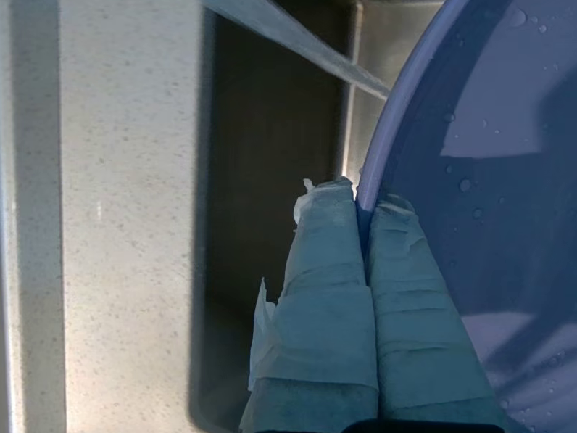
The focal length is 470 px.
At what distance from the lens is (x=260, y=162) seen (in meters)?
0.419

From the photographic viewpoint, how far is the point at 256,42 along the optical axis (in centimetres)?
38.6

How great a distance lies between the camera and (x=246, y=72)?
382 mm

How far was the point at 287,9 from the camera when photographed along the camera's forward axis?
0.413m

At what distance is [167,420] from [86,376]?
104 mm

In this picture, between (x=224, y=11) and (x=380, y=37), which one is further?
(x=380, y=37)

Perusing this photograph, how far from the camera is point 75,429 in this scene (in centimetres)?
47.0

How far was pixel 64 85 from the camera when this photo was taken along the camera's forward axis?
417 mm

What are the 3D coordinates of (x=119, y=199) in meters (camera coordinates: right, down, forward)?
(-0.141, -0.014, 0.403)

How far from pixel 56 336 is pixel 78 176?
0.156 metres

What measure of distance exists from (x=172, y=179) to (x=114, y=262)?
0.100m

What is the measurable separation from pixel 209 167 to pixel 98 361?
21.9 centimetres

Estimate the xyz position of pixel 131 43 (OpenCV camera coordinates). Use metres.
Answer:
(-0.122, -0.135, 0.374)

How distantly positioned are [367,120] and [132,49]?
258 millimetres

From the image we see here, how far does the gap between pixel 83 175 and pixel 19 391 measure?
0.208 meters

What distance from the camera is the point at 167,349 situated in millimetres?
393

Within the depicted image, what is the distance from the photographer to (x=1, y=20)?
395 millimetres

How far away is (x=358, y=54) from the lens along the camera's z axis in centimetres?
51.5

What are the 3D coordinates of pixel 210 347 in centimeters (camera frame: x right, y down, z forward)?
(-6.4, 11.0, 39.5)
